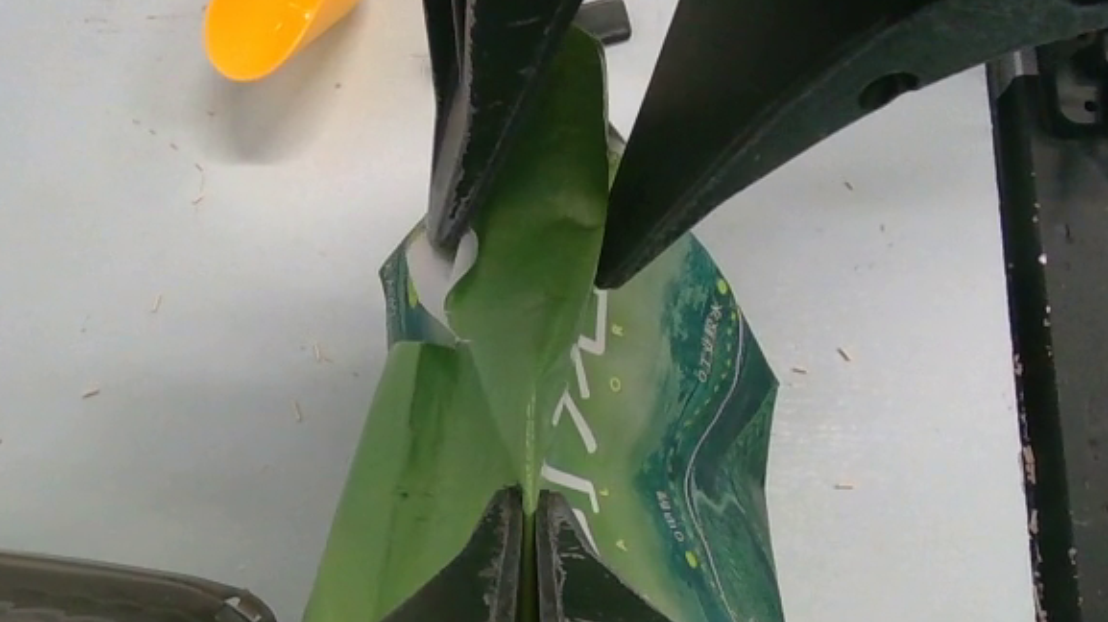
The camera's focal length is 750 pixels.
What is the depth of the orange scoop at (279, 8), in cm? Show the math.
Actual size: about 6.9 cm
Opposite edges: (208, 8), (352, 8)
Apparent size = 352 - 208 = 144 px
Distance = focal length * actual size / apparent size = 750 * 6.9 / 144 = 35.9 cm
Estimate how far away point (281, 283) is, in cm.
37.0
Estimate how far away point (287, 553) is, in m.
0.338
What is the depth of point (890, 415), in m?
0.338
